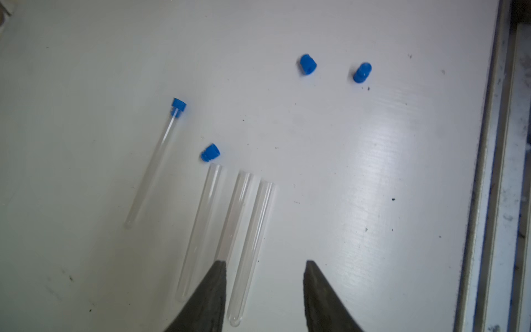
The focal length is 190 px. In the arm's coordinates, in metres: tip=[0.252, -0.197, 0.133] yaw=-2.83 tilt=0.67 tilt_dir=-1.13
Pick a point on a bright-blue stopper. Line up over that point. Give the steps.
Bright-blue stopper: pixel (179, 105)
Where the gripper would land: (275, 234)
Gap right in the picture ≈ -0.123 m
Gap up in the picture ≈ 0.150 m
Picture right, in the arm's axes = (cos(yaw), sin(yaw)) = (cos(-2.83), sin(-2.83)) = (-0.952, -0.307)
Picture up, in the arm's axes = (-sin(yaw), cos(yaw)) = (0.307, -0.952)
Move = gap right * picture right + gap up * picture up = -0.123 * (-0.952, -0.307) + 0.150 * (0.307, -0.952) = (0.163, -0.105) m
Goal = tip + move = (0.252, -0.197) + (0.163, -0.105) = (0.415, -0.302) m
Length of the move = sqrt(0.163^2 + (-0.105)^2) = 0.194 m
Lined up before moving (within 0.02 m)? 0.194 >= 0.02, so no
